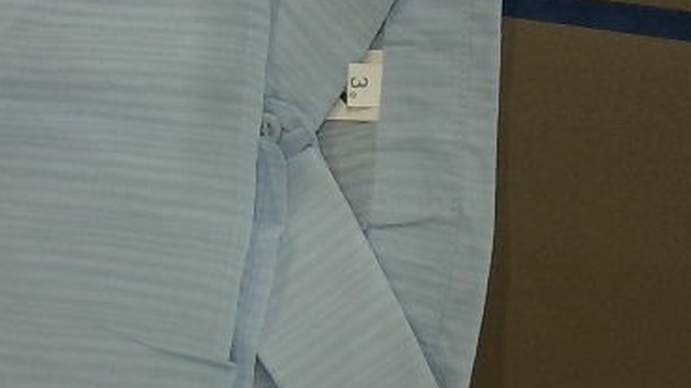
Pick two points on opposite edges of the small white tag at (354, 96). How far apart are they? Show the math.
Actual size: about 2.0 cm
Opposite edges: (353, 119), (357, 63)
Apparent size = sqrt((357 - 353)^2 + (119 - 63)^2) = 56 px
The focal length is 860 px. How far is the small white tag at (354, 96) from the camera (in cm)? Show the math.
Distance = focal length * actual size / apparent size = 860 * 2.0 / 56 = 30.7 cm
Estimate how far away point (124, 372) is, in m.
0.309
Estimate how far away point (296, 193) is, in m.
0.302
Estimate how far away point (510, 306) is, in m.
0.287
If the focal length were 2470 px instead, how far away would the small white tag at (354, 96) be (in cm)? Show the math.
Distance = focal length * actual size / apparent size = 2470 * 2.0 / 56 = 88.2 cm
